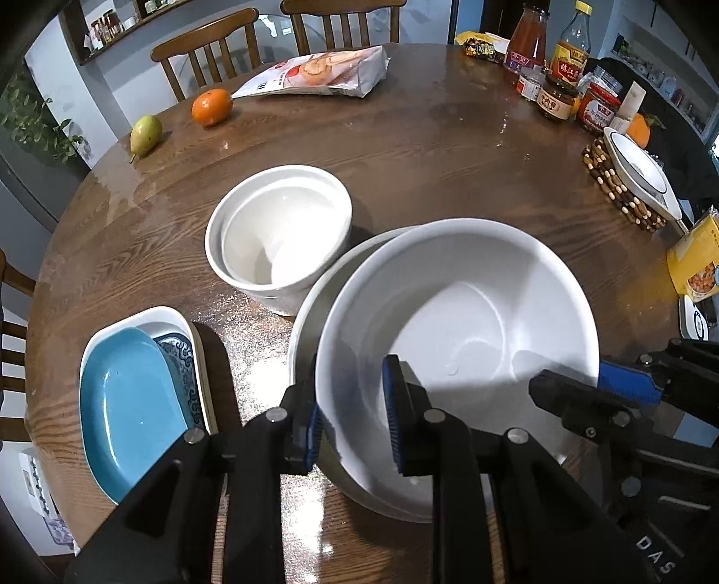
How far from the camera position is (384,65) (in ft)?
0.964

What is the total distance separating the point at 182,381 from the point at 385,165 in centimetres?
24.2

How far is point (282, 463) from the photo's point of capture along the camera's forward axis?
0.210 feet

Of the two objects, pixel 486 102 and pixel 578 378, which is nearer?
pixel 578 378

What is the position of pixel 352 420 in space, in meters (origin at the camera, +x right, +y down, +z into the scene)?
(-0.003, 0.048, 0.096)

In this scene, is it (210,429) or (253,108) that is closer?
(210,429)

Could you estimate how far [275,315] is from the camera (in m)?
0.181

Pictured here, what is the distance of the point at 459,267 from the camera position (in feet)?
0.393

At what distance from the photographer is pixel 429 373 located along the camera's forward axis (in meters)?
0.130

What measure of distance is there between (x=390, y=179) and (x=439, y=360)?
0.168 metres

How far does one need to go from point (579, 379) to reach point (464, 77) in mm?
491

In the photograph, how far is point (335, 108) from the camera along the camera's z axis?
11.40 inches

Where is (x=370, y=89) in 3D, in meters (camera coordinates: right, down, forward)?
(0.012, -0.266, 0.288)

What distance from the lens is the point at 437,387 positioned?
129 mm

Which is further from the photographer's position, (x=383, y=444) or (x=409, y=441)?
(x=383, y=444)

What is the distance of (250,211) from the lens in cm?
16.1

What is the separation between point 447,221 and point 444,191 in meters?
0.142

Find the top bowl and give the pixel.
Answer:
(457, 354)
